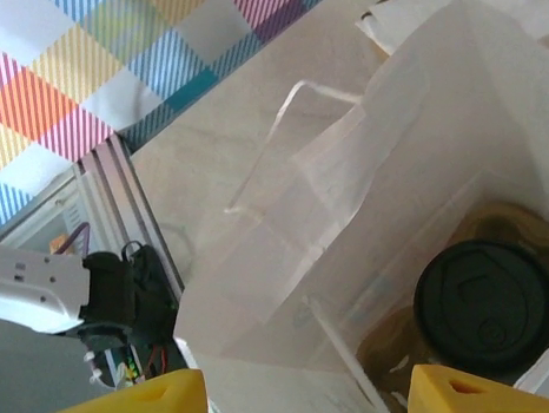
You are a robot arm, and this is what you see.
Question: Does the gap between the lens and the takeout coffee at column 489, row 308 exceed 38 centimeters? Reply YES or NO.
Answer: NO

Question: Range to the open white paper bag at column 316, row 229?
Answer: 23.3 centimeters

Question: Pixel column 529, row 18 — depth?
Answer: 47.4 centimeters

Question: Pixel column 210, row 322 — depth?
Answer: 21.1 centimeters

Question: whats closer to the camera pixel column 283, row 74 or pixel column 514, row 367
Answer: pixel column 514, row 367

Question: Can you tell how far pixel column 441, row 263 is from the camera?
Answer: 29.5 centimeters

